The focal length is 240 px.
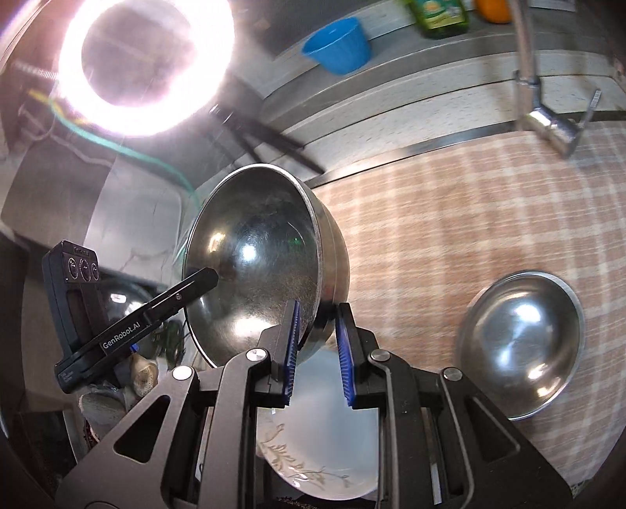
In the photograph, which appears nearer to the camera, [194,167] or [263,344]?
[263,344]

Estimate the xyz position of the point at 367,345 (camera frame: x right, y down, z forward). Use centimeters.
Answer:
(2.1, 3.9, 9.0)

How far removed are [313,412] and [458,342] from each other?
0.18 m

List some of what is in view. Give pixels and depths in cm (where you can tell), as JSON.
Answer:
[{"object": "ring light", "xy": [146, 66]}, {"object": "white plate", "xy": [328, 438], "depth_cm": 20.4}]

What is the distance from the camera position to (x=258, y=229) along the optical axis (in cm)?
18.9

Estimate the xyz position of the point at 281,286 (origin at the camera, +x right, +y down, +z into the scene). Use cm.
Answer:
(-2.4, 2.8, 17.7)

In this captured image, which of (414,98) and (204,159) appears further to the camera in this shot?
(204,159)

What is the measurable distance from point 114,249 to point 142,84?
0.41 meters

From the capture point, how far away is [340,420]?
211mm

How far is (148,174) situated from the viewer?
55.0 cm

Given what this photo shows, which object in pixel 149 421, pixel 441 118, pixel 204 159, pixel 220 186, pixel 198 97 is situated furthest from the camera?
pixel 204 159

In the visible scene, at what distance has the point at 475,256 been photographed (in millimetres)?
192

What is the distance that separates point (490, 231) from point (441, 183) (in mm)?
79

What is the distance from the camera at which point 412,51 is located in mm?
244

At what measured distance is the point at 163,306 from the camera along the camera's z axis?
0.15 meters

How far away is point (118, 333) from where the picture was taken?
0.348ft

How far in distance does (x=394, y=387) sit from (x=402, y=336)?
170 mm

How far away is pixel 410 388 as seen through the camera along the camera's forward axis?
6.1 cm
